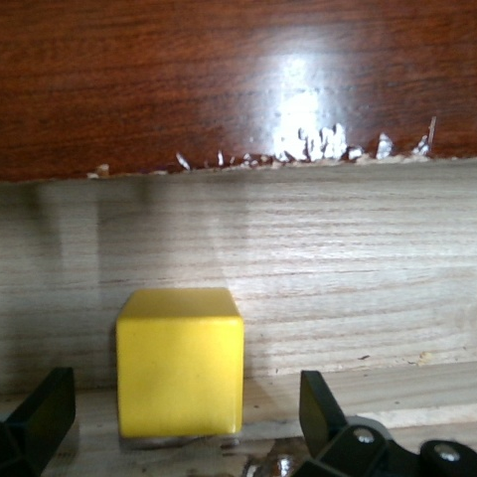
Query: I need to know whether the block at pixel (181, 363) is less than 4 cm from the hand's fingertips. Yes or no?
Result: Yes
